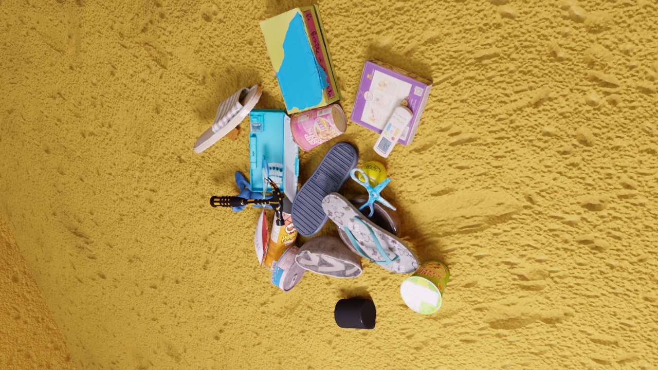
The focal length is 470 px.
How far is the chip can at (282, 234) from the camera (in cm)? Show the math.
Opposite edges: (288, 199), (272, 271)
True size across the view ≈ 20.7 cm
Apparent size = sqrt((288 - 272)^2 + (271 - 199)^2) = 74 px
Depth = focal length * true size / apparent size = 470 * 20.7 / 74 = 131.5 cm
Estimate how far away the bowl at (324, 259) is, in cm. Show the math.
Opposite edges: (295, 256), (362, 270)
True size across the view ≈ 17.7 cm
Apparent size = sqrt((362 - 295)^2 + (270 - 256)^2) = 68 px
Depth = focal length * true size / apparent size = 470 * 17.7 / 68 = 122.3 cm
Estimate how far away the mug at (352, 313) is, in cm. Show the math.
Opposite edges: (334, 313), (375, 313)
True size across the view ≈ 11.5 cm
Apparent size = 375 - 334 = 41 px
Depth = focal length * true size / apparent size = 470 * 11.5 / 41 = 131.8 cm
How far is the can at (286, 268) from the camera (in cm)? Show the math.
Opposite edges: (298, 247), (273, 284)
True size across the view ≈ 12.4 cm
Apparent size = sqrt((298 - 273)^2 + (284 - 247)^2) = 45 px
Depth = focal length * true size / apparent size = 470 * 12.4 / 45 = 129.5 cm
